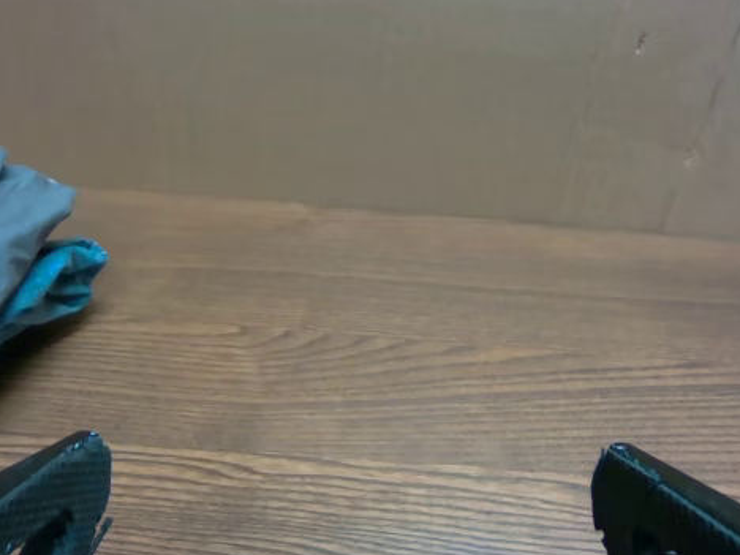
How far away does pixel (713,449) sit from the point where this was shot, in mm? 335 millimeters.
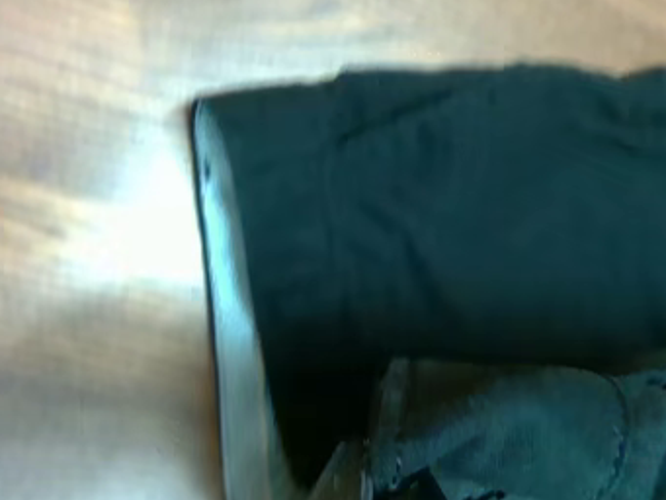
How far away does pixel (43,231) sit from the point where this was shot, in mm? 256 millimeters.
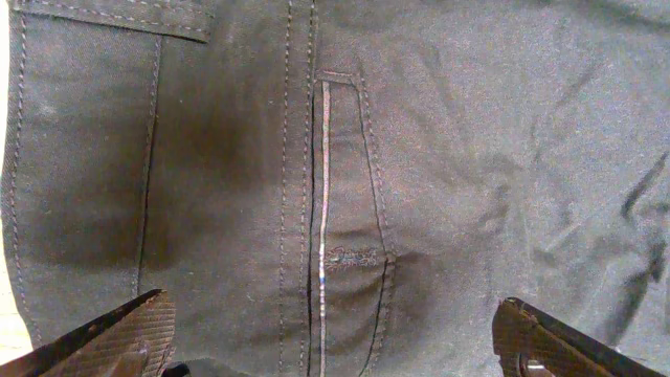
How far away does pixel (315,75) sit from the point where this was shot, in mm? 141 millimeters.
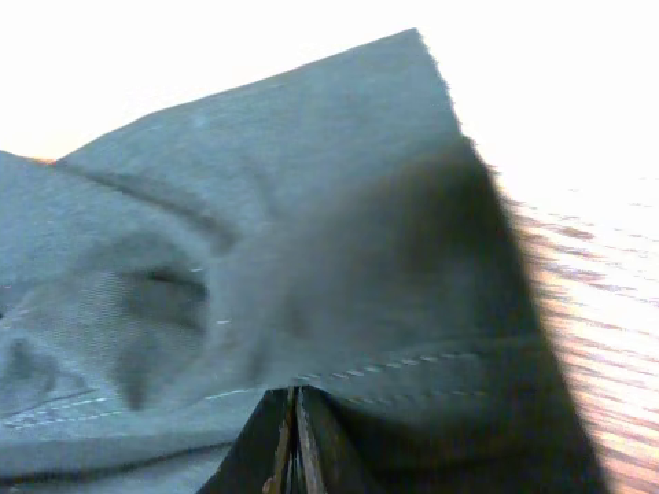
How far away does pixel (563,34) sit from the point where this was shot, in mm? 94 millimeters.
